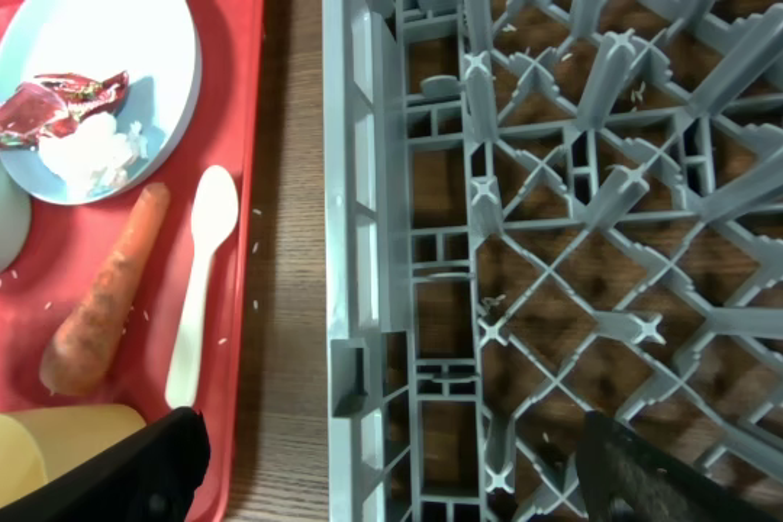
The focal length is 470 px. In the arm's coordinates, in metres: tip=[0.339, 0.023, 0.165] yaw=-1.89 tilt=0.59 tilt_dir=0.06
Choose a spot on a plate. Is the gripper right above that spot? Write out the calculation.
Plate: pixel (96, 38)
Where the gripper would land: (460, 358)
Offset right in the picture ≈ -0.268 m
Offset up in the picture ≈ 0.225 m
Picture right, in the arm's axes = (cos(yaw), sin(yaw)) = (cos(-1.89), sin(-1.89)) = (-0.314, -0.949)
Picture up, in the arm's axes = (-sin(yaw), cos(yaw)) = (0.949, -0.314)
Move = offset right × picture right + offset up × picture up = -0.268 × (-0.314, -0.949) + 0.225 × (0.949, -0.314) = (0.298, 0.184) m
Target = tip + move = (0.339, 0.023) + (0.298, 0.184) = (0.637, 0.207) m
Length of the move = √(0.298² + 0.184²) = 0.350 m
Lined up (within 0.02 m)? 0.350 ≥ 0.02, so no
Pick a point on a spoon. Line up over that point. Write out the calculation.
Spoon: pixel (215, 209)
Where the gripper would land: (460, 358)
Offset right in the picture ≈ -0.158 m
Offset up in the picture ≈ 0.089 m
Picture right, in the arm's axes = (cos(yaw), sin(yaw)) = (cos(-1.89), sin(-1.89)) = (-0.314, -0.949)
Picture up, in the arm's axes = (-sin(yaw), cos(yaw)) = (0.949, -0.314)
Move = offset right × picture right + offset up × picture up = -0.158 × (-0.314, -0.949) + 0.089 × (0.949, -0.314) = (0.134, 0.122) m
Target = tip + move = (0.339, 0.023) + (0.134, 0.122) = (0.473, 0.145) m
Length of the move = √(0.134² + 0.122²) = 0.181 m
Lined up already (within 0.02 m)? 0.181 ≥ 0.02, so no
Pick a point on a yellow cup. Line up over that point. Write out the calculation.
Yellow cup: pixel (16, 448)
Where the gripper would land: (460, 358)
Offset right in the picture ≈ -0.231 m
Offset up in the picture ≈ -0.051 m
Picture right, in the arm's axes = (cos(yaw), sin(yaw)) = (cos(-1.89), sin(-1.89)) = (-0.314, -0.949)
Picture up, in the arm's axes = (-sin(yaw), cos(yaw)) = (0.949, -0.314)
Move = offset right × picture right + offset up × picture up = -0.231 × (-0.314, -0.949) + (-0.051) × (0.949, -0.314) = (0.024, 0.235) m
Target = tip + move = (0.339, 0.023) + (0.024, 0.235) = (0.363, 0.258) m
Length of the move = √(0.024² + 0.235²) = 0.236 m
Lined up already (within 0.02 m)? 0.236 ≥ 0.02, so no
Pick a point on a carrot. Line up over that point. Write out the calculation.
Carrot: pixel (80, 350)
Where the gripper would land: (460, 358)
Offset right in the picture ≈ -0.235 m
Offset up in the picture ≈ -0.002 m
Picture right, in the arm's axes = (cos(yaw), sin(yaw)) = (cos(-1.89), sin(-1.89)) = (-0.314, -0.949)
Picture up, in the arm's axes = (-sin(yaw), cos(yaw)) = (0.949, -0.314)
Move = offset right × picture right + offset up × picture up = -0.235 × (-0.314, -0.949) + (-0.002) × (0.949, -0.314) = (0.072, 0.224) m
Target = tip + move = (0.339, 0.023) + (0.072, 0.224) = (0.411, 0.247) m
Length of the move = √(0.072² + 0.224²) = 0.235 m
Lined up already (within 0.02 m)? 0.235 ≥ 0.02, so no
